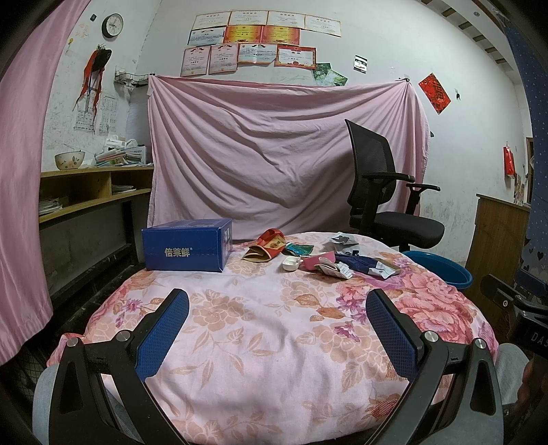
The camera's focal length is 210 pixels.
Query: Could you estimate how far the surface at column 295, row 318 is from the camera?
Result: 22.8 cm
Query: From the camera, how far is the surface at column 143, row 102?
Result: 108.8 cm
Query: Please report the distance between the lens and the surface at column 353, row 295.
Result: 27.7 cm
Query: Can you tell me whether the surface at column 398, row 370 or the surface at column 159, row 245 is closer to the camera?
Result: the surface at column 398, row 370
